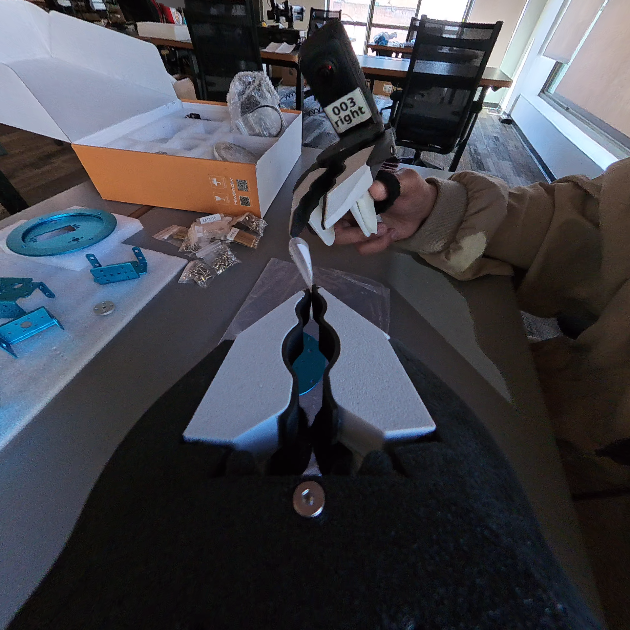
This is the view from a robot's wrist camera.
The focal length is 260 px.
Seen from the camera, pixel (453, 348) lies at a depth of 29.5 centimetres.
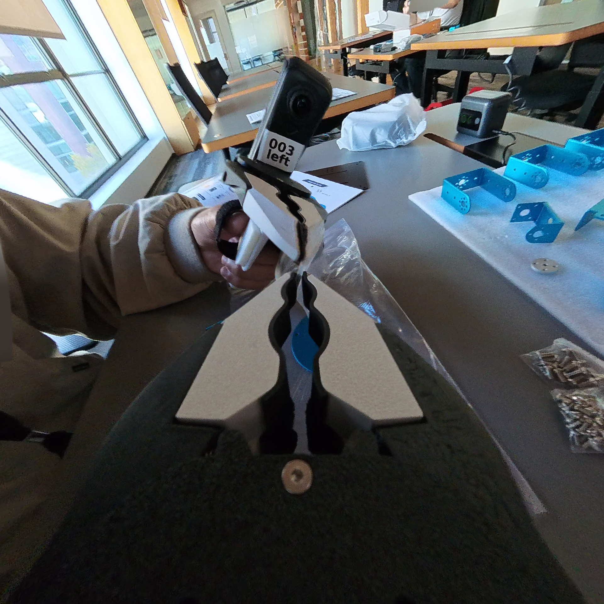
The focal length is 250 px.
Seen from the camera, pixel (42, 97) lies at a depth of 234.2 centimetres.
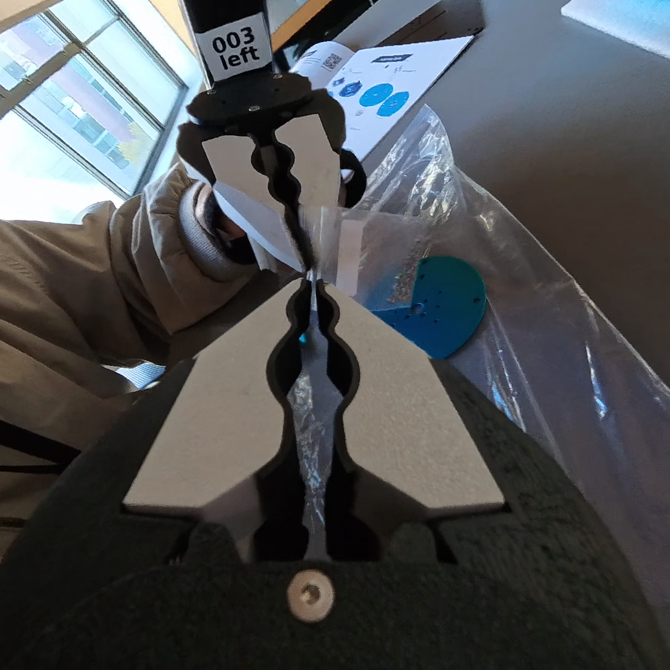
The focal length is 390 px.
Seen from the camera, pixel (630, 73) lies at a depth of 24.0 centimetres.
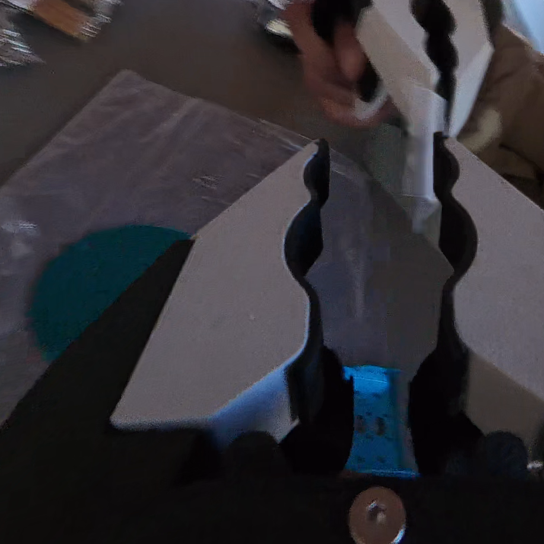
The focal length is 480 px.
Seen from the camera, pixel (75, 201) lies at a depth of 25.2 centimetres.
